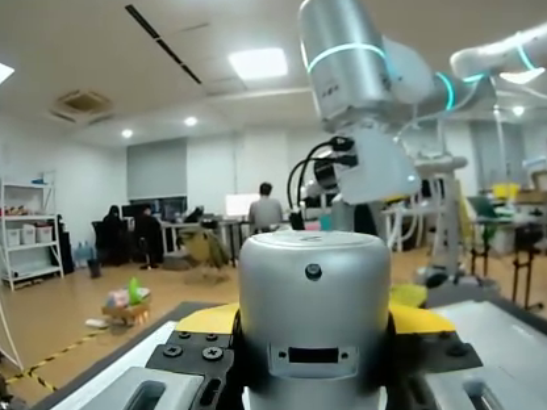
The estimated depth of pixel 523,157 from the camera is 132.6 in.
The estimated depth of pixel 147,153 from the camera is 205.6 in.
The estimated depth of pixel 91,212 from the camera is 179.4 in.
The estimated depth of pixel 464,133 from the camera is 155.2 in.
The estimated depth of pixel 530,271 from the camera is 50.7 in.
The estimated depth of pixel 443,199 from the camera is 70.7 in.
